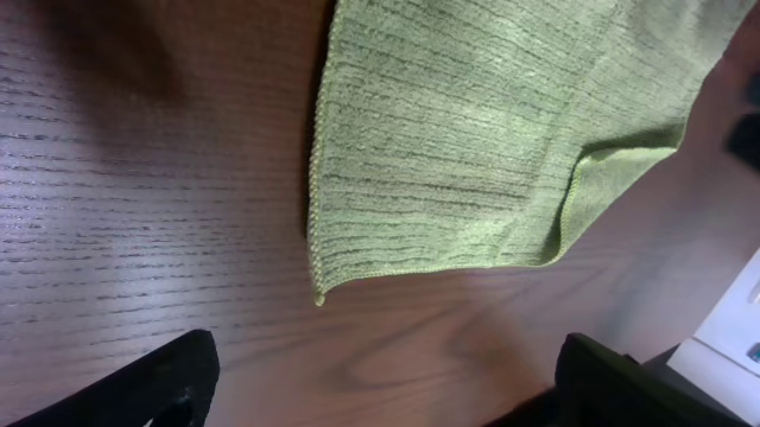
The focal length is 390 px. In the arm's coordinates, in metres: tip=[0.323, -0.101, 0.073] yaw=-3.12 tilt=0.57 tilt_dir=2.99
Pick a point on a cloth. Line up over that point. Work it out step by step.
Cloth: at (502, 106)
Where the gripper would land: (270, 202)
Offset right in the picture ≈ 0.124 m
Offset up in the picture ≈ 0.022 m
Picture right, in the arm's axes = (cos(yaw), sin(yaw)) = (cos(-3.12), sin(-3.12)) = (-1.000, -0.022)
Picture up, in the arm's axes = (-sin(yaw), cos(yaw)) = (0.022, -1.000)
Move = offset right · picture right + offset up · picture up = 0.124 · (-1.000, -0.022) + 0.022 · (0.022, -1.000) = (-0.124, -0.025) m
New position = tip + move = (0.323, -0.101) + (-0.124, -0.025) = (0.199, -0.126) m
Distance to move = √((-0.124)² + (-0.025)²) = 0.126 m
Lined up before moving (within 0.02 m)? 0.126 ≥ 0.02, so no
